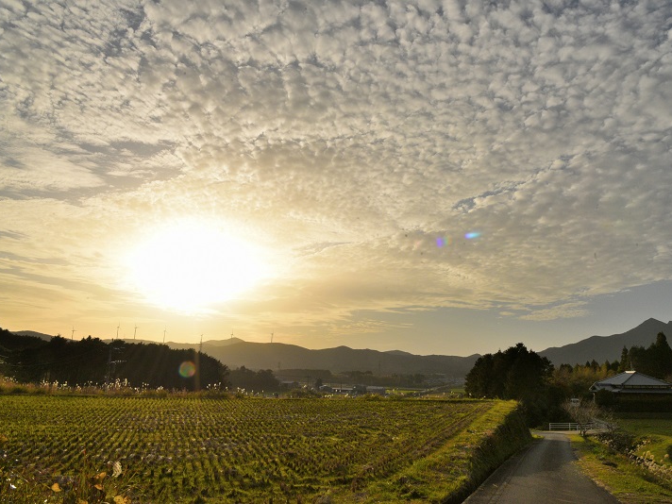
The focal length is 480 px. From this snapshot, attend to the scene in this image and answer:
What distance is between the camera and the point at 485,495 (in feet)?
56.6

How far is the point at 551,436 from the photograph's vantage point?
52.7 metres

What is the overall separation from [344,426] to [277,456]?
12859 millimetres

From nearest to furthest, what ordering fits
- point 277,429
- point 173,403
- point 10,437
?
point 10,437
point 277,429
point 173,403

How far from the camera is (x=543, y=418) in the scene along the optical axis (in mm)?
72337

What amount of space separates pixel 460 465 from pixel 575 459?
1577cm

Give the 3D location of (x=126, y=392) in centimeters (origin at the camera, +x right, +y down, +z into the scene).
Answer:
(-2324, 1559, 5321)

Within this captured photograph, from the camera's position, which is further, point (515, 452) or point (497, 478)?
point (515, 452)

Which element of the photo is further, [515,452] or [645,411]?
[645,411]

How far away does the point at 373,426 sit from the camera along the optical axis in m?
33.1

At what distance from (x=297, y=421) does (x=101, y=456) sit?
57.9ft

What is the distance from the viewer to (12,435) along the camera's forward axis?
2156 cm

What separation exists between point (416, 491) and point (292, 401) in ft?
141

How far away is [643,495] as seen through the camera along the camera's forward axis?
1835 centimetres

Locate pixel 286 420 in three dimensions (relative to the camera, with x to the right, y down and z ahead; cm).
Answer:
(-358, 1222, 3471)

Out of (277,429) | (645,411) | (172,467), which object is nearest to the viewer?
(172,467)

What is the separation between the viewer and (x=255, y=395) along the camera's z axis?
61212 millimetres

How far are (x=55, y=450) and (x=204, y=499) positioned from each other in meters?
9.36

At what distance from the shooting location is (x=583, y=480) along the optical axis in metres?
21.6

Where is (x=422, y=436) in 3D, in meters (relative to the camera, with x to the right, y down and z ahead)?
(5.09, 10.93, 28.32)

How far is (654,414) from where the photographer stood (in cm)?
7318

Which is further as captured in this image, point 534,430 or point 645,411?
point 645,411

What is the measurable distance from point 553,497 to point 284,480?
9638 millimetres
